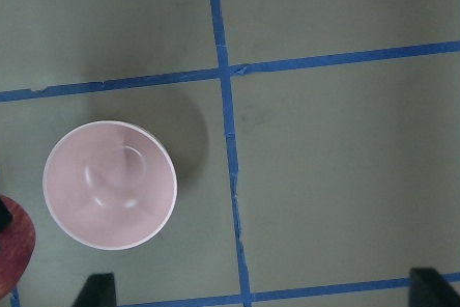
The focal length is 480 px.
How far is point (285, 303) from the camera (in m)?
0.500
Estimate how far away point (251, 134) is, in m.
0.471
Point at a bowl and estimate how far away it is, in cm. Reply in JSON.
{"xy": [110, 185], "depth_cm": 48.3}
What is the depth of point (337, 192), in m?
0.479
